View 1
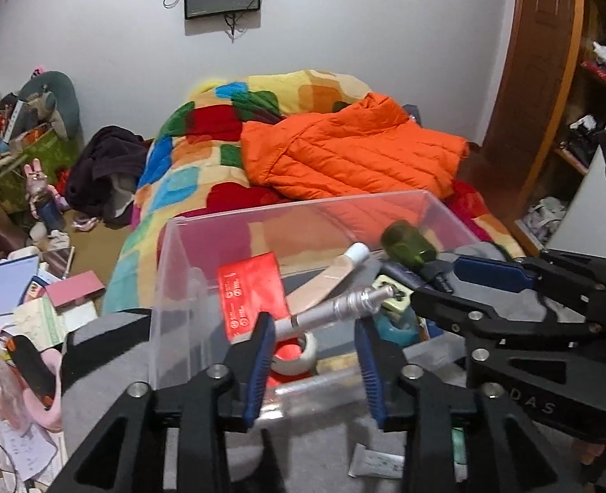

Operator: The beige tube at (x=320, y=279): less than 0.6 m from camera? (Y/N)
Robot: Y.
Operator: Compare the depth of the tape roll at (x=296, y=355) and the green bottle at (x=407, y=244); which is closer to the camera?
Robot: That would be the tape roll.
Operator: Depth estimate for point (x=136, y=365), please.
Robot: About 0.184 m from the camera.
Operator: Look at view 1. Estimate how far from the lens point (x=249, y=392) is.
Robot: Its depth is about 0.072 m.
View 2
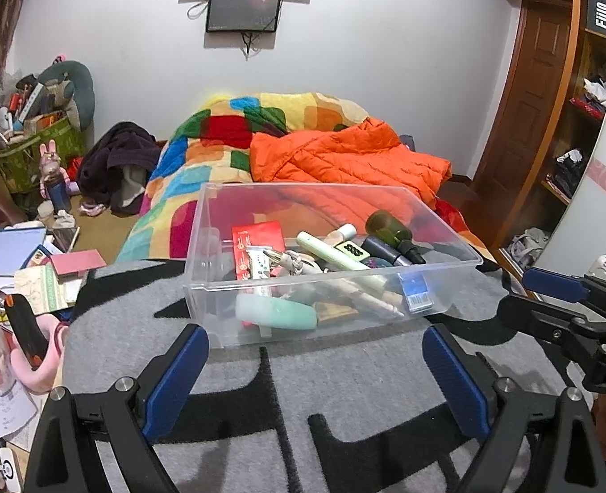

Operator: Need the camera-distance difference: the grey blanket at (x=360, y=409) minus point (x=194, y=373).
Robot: Approximately 0.081 m.
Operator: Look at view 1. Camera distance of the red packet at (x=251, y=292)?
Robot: About 0.224 m from the camera.
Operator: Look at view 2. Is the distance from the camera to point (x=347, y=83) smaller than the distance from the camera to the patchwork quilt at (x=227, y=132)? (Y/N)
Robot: N.
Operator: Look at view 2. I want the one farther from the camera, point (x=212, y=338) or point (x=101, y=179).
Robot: Point (x=101, y=179), by depth.
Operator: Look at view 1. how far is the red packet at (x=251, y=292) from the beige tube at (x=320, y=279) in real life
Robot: Just about 0.066 m.
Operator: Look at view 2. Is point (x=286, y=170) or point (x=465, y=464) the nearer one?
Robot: Point (x=465, y=464) is in front.
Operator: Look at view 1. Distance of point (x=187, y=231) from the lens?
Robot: It's 0.226 m away.
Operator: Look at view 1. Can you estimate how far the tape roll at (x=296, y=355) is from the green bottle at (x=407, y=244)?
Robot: roughly 0.157 m
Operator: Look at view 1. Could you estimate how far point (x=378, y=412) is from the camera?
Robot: I'd estimate 0.067 m.
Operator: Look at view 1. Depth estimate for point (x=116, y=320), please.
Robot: It's about 0.221 m away.
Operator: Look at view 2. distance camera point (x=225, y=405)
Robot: It's 0.166 m away.
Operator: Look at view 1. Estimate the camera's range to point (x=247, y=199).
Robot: Somewhere near 0.482 m.
